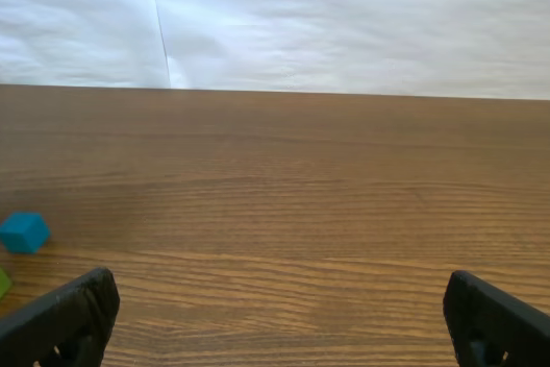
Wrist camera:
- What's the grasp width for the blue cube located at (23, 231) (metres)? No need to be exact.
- 0.04 metres or so.
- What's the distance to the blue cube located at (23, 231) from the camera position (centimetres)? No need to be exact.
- The camera is 30 centimetres from the blue cube located at (23, 231).
